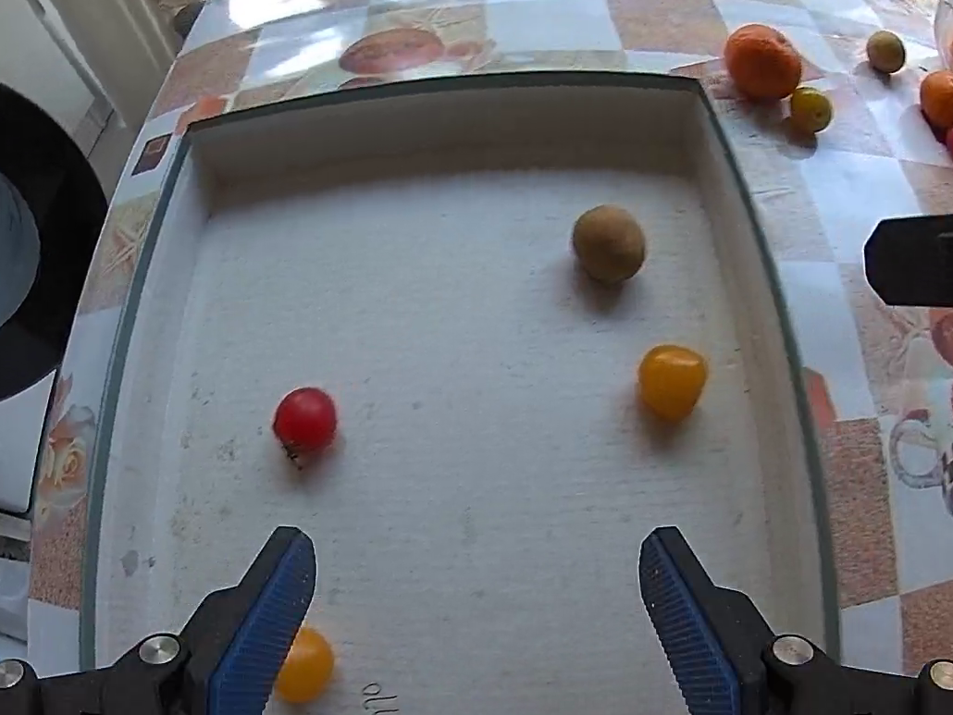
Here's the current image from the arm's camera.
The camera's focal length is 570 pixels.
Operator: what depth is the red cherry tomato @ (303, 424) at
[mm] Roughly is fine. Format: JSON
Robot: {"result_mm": 162}
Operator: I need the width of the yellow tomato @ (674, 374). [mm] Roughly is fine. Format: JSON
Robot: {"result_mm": 20}
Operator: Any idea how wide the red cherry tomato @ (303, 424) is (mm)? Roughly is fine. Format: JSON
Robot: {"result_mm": 19}
